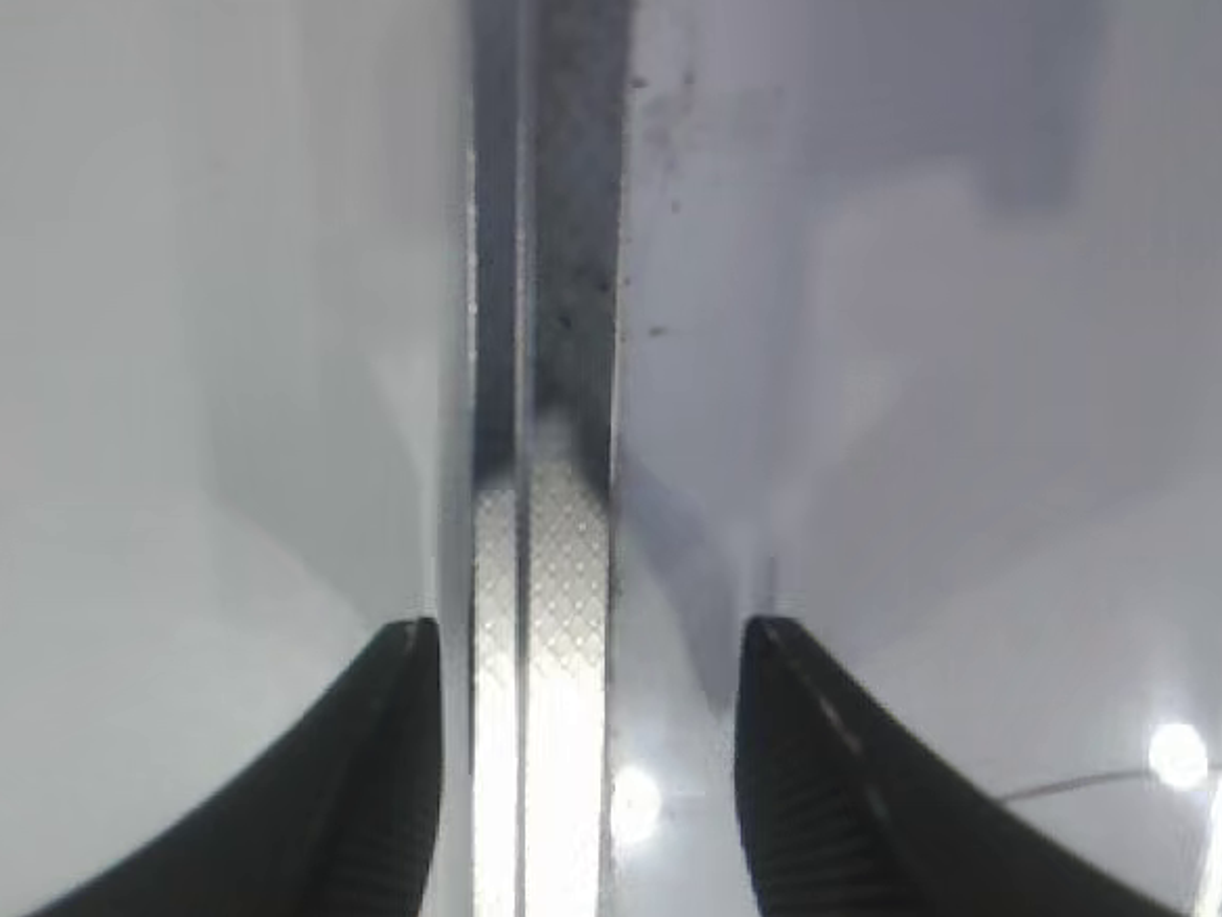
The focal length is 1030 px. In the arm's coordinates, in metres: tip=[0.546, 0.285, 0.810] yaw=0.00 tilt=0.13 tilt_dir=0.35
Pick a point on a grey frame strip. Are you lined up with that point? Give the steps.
Grey frame strip: pixel (540, 645)
Where the gripper would land: (585, 670)
Error right in the image ≈ -0.005 m
Error up in the image ≈ 0.003 m
Image right, in the arm's axes = (cos(yaw), sin(yaw)) = (cos(0.00), sin(0.00)) = (1.000, 0.000)
Image up, in the arm's axes = (-sin(yaw), cos(yaw)) = (0.000, 1.000)
Move = error right * image right + error up * image up = -0.005 * (1.000, 0.000) + 0.003 * (0.000, 1.000) = (-0.005, 0.003) m
Target = tip + move = (0.546, 0.285) + (-0.005, 0.003) = (0.541, 0.288) m
Length of the move = sqrt((-0.005)^2 + 0.003^2) = 0.006 m
Lined up (within 0.02 m)? 0.006 < 0.02, so yes
